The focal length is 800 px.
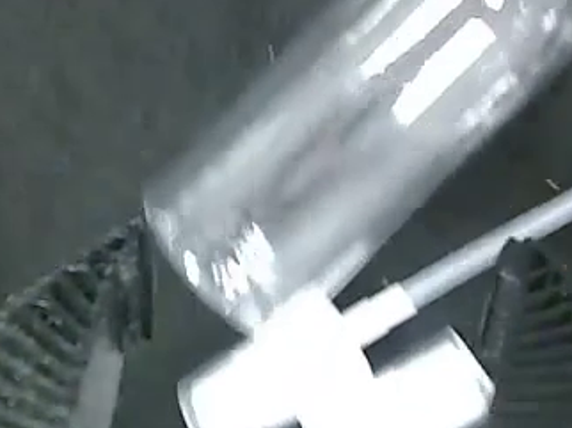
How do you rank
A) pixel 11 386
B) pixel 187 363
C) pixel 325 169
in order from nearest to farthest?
pixel 11 386, pixel 325 169, pixel 187 363

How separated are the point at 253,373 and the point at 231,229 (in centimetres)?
3.8

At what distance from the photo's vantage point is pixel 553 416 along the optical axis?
0.097 m

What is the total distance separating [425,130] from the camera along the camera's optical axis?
160 millimetres

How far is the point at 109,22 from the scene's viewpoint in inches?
7.11

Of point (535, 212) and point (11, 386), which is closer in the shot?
point (11, 386)

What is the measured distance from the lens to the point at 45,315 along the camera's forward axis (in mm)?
106

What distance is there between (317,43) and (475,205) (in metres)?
0.053

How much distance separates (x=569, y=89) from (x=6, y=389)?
0.137 metres

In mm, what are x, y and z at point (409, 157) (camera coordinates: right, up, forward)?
(24, 11, 161)

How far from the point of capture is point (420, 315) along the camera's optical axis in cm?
19.4

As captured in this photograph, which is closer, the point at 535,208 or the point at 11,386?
the point at 11,386

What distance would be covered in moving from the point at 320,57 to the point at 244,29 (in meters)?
0.025

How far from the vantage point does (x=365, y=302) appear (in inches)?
7.56

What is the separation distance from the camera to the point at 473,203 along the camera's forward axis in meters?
0.187

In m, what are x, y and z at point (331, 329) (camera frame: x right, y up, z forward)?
(0.010, -0.025, 0.178)

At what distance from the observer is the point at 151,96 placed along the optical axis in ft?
0.604

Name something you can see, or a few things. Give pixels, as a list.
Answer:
- clear uncapped bottle (368,118)
